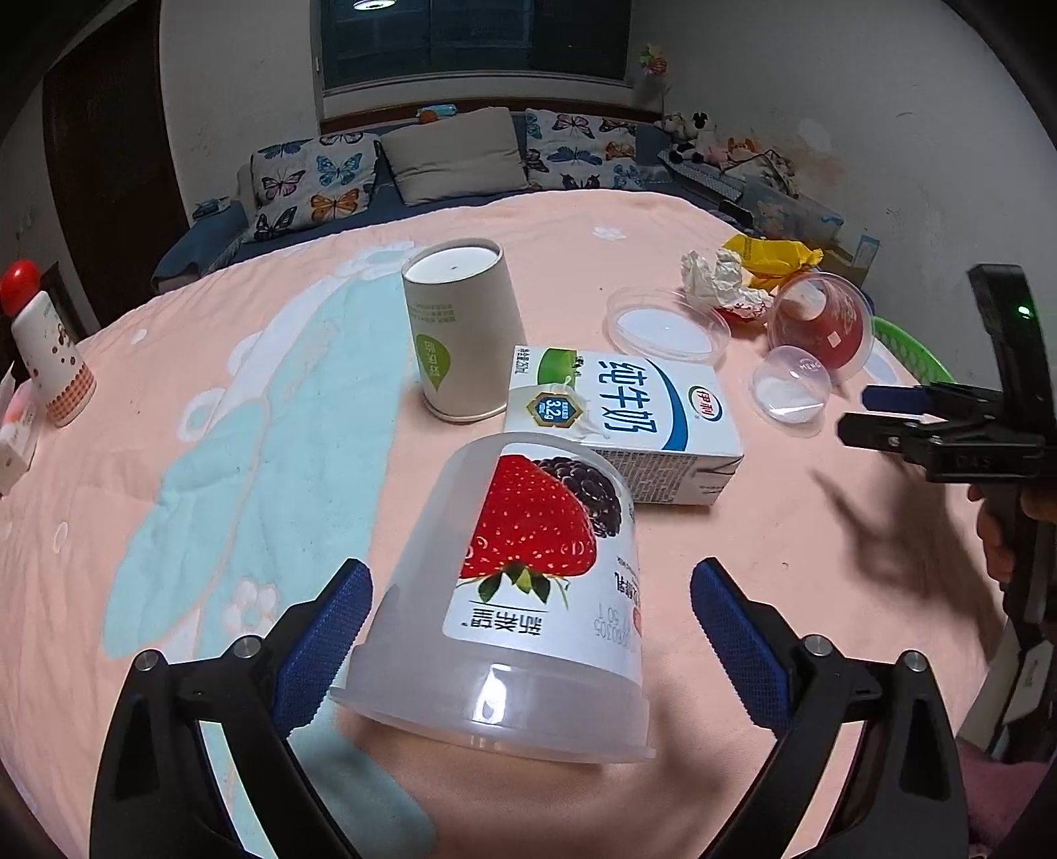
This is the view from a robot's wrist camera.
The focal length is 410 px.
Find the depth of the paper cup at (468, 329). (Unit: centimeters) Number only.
19.0
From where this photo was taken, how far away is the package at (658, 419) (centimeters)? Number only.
17.4
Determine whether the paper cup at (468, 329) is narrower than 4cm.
nope
